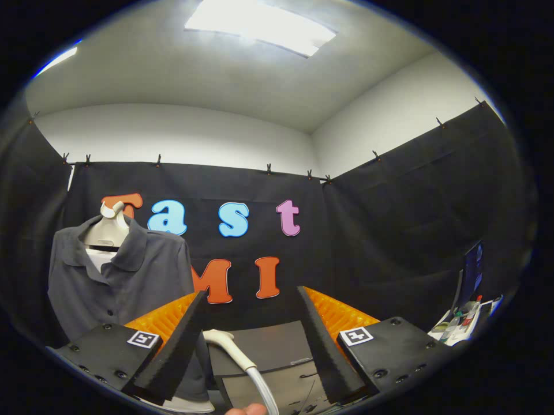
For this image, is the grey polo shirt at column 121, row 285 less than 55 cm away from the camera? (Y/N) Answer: Y
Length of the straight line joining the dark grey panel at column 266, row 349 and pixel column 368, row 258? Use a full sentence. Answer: The dark grey panel at column 266, row 349 and pixel column 368, row 258 sit about 111 cm from each other.
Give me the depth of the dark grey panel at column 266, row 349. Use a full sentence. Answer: The scene depth at the dark grey panel at column 266, row 349 is 44 cm.
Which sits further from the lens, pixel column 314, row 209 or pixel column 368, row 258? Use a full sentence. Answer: Between pixel column 314, row 209 and pixel column 368, row 258, the one that lies farther from the camera is pixel column 314, row 209.
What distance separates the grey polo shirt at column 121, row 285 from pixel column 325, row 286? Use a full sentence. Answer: From the grey polo shirt at column 121, row 285 to pixel column 325, row 286 it is 145 cm.
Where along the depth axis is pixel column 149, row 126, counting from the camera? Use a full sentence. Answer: Pixel column 149, row 126 sits 166 cm from the camera.
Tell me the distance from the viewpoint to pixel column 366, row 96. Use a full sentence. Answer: Seen from the camera, pixel column 366, row 96 lies at a depth of 178 cm.
